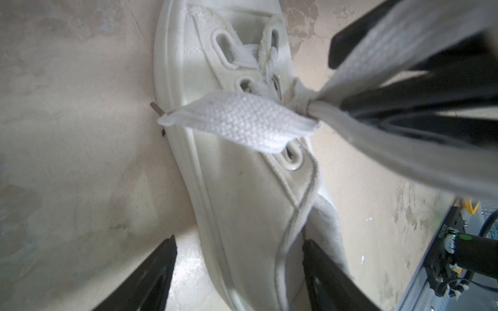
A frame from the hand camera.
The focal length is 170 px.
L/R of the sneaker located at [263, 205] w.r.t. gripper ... right
